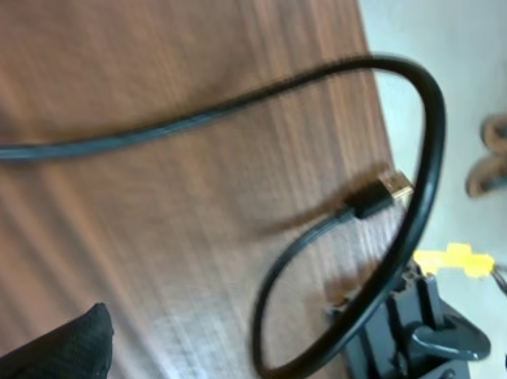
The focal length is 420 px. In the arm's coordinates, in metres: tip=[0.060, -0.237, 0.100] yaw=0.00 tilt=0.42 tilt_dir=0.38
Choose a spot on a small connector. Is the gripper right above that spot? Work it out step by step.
Small connector: at (374, 197)
Going straight down, the gripper lands at: (224, 194)
Error right in the picture ~ 0.076 m
Error up in the picture ~ -0.008 m
Picture right, in the arm's axes = (cos(yaw), sin(yaw)) = (cos(0.00), sin(0.00)) = (1.000, 0.000)
Picture up, in the arm's axes = (-sin(yaw), cos(yaw)) = (0.000, 1.000)
Move = error right * picture right + error up * picture up = 0.076 * (1.000, 0.000) + (-0.008) * (0.000, 1.000) = (0.076, -0.008) m
New position = tip + move = (0.060, -0.237) + (0.076, -0.008) = (0.136, -0.245) m
Length of the move = sqrt(0.076**2 + (-0.008)**2) = 0.076 m
Lined up (within 0.02 m)? 0.076 >= 0.02, so no
